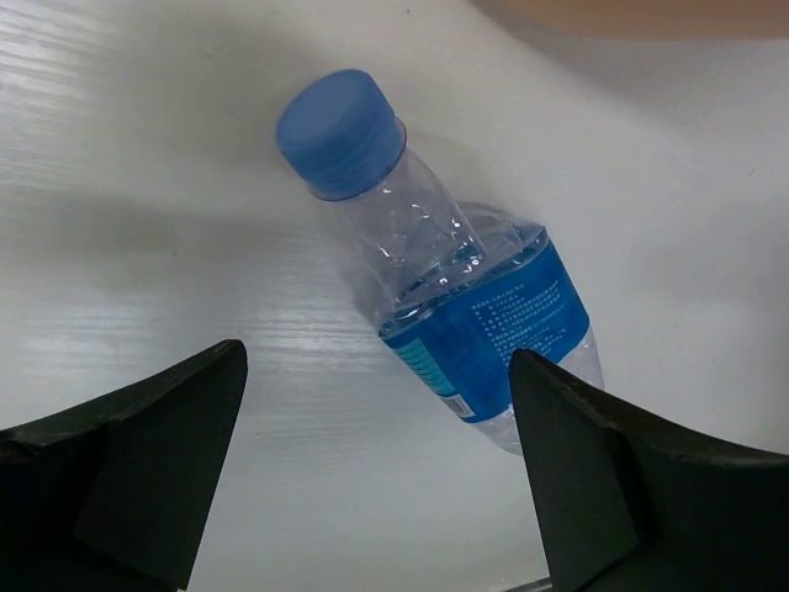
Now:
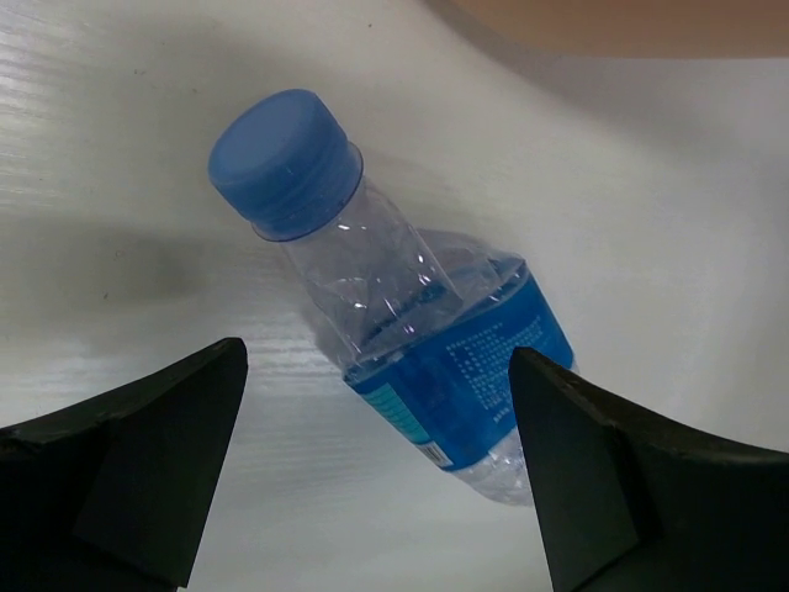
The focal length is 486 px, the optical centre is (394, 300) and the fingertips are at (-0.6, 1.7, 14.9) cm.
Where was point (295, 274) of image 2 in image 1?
[343, 232]
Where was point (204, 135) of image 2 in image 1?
[261, 113]
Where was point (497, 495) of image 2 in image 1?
[514, 447]
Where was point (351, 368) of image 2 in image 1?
[386, 323]
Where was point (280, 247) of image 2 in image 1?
[332, 208]
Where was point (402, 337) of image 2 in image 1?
[436, 289]
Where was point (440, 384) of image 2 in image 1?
[466, 341]
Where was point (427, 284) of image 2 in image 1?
[459, 243]
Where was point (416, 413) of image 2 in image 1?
[443, 367]
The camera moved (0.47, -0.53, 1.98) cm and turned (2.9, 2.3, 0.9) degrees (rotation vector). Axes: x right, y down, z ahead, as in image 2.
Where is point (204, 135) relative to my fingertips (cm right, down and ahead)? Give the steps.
Match in image 1: (261, 113)
Lens distortion: small
With the camera's turn undone = (261, 113) rotated by (-2.9, -2.3, -0.9) degrees = (240, 141)
Shift in x = 240 - 204 = 36 px
Pixels from centre = 240 - 394 = -154 px
Depth = (focal length * move right - pixels from centre * move ahead) / shift = (486 * 0.47 - (-154) * 1.98) / 36 = (228.42 - (-304.92)) / 36 = 533.34 / 36 = 14.8 cm
Right of the camera = (x - centre x) * depth / focal length = (204 - 394) * 14.8 / 486 = -5.8 cm
Down from the camera = (y - centre y) * depth / focal length = (135 - 300) * 14.8 / 486 = -5.0 cm
From the fingertips = (right, down, depth) - fingertips = (-5.8, -5.0, 14.8) - (-0.6, 1.7, 14.9) = (-5.2, -6.7, -0.1) cm
If I closed now, would that point be between the fingertips? no
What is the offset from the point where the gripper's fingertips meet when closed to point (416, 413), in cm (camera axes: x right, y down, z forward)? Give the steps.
Match in image 1: (443, 367)
Lens distortion: small
With the camera's turn undone = (443, 367) rotated by (-2.9, -2.3, -0.9) degrees = (425, 391)
Shift in y = 391 - 413 = -22 px
Pixels from centre = 391 - 300 = 91 px
Depth = (focal length * move down - pixels from centre * move ahead) / shift = (486 * (-0.53) - 91 * 1.98) / (-22) = (-257.58 - 180.18) / (-22) = -437.76 / (-22) = 19.9 cm
Right of the camera = (x - centre x) * depth / focal length = (416 - 394) * 19.9 / 486 = 0.9 cm
Down from the camera = (y - centre y) * depth / focal length = (413 - 300) * 19.9 / 486 = 4.6 cm
From the fingertips = (right, down, depth) - fingertips = (0.9, 4.6, 19.9) - (-0.6, 1.7, 14.9) = (1.5, 2.9, 5.0) cm
If I closed now, would that point be between the fingertips? no
